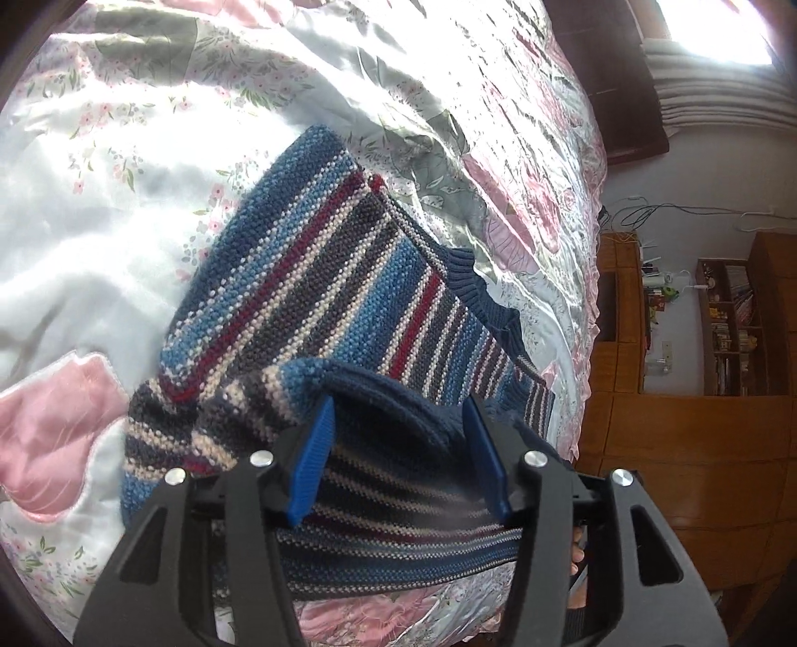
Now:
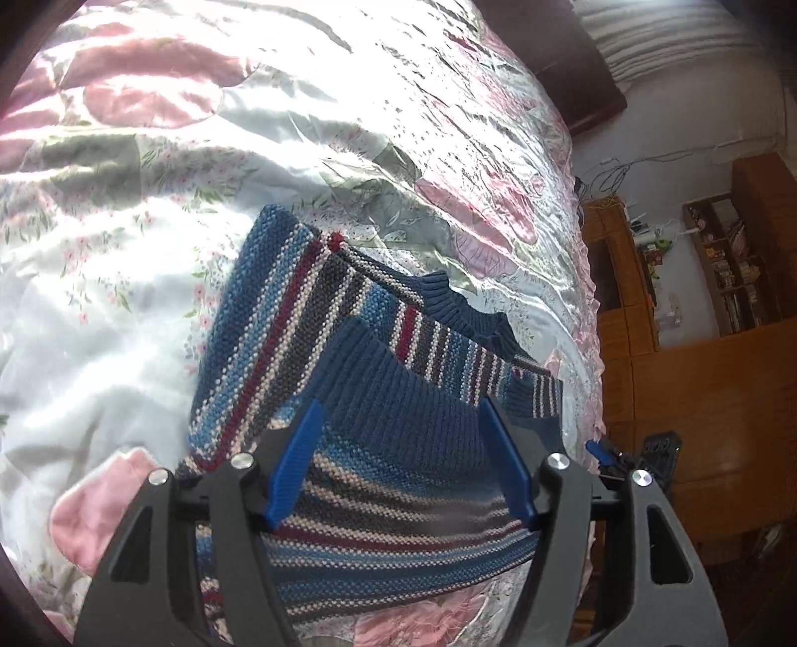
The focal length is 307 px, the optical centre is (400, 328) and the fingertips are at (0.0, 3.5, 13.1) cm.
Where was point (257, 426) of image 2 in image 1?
[245, 359]
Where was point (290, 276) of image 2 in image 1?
[322, 201]
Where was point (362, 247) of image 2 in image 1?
[399, 200]
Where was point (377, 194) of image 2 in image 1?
[427, 152]
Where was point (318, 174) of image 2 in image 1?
[374, 112]
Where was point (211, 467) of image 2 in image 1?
[179, 398]
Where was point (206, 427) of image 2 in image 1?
[184, 345]
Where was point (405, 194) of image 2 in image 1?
[453, 161]
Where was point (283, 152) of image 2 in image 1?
[344, 81]
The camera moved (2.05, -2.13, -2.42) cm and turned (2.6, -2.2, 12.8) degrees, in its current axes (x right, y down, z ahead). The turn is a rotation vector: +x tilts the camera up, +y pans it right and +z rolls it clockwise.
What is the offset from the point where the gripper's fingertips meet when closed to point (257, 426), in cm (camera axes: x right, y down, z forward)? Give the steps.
Same point in image 1: (245, 359)
Lens distortion: too large to triangulate
Estimated depth ≈ 16.0 cm
Right of the camera ≈ -8.4 cm
Down from the camera ≈ 5.8 cm
From the fingertips = (right, down, depth) - fingertips = (-8.4, 5.8, 16.0) - (0.0, 3.5, 13.1) = (-8.4, 2.3, 2.9) cm
Between the fingers? no
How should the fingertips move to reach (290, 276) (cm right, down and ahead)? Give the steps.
Same point in image 1: (322, 201)
Lens distortion: too large to triangulate
Estimated depth ≈ 19.9 cm
Right of the camera ≈ -7.6 cm
Down from the camera ≈ -3.5 cm
From the fingertips = (right, down, depth) - fingertips = (-7.6, -3.5, 19.9) - (0.0, 3.5, 13.1) = (-7.6, -7.0, 6.8) cm
Between the fingers? no
